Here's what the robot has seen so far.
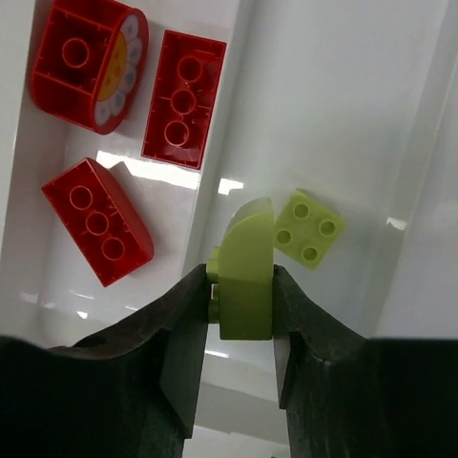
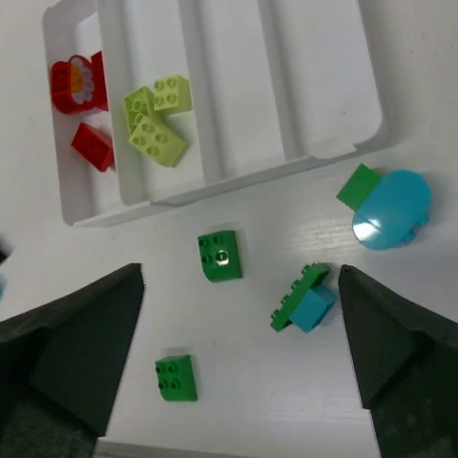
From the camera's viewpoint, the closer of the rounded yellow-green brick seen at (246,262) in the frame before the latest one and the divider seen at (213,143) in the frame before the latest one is the rounded yellow-green brick.
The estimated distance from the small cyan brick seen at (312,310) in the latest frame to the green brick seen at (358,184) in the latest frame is four inches.
